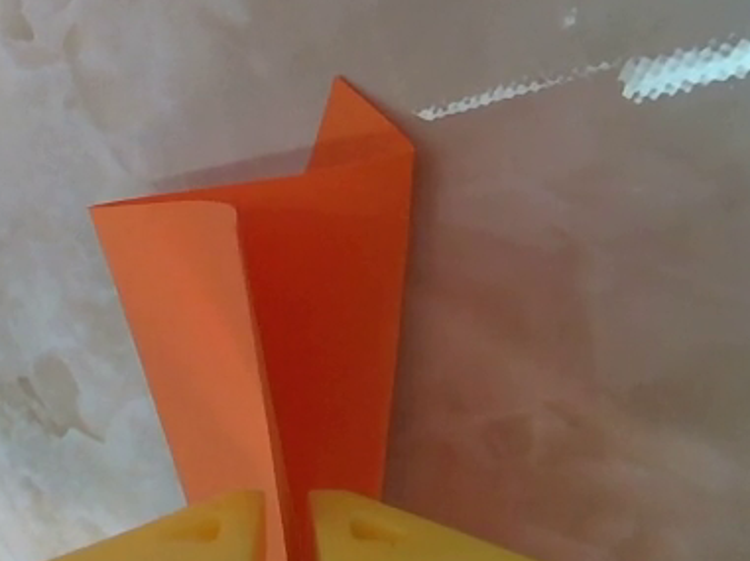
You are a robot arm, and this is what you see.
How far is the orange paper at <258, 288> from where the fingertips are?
Something like 0.046m.

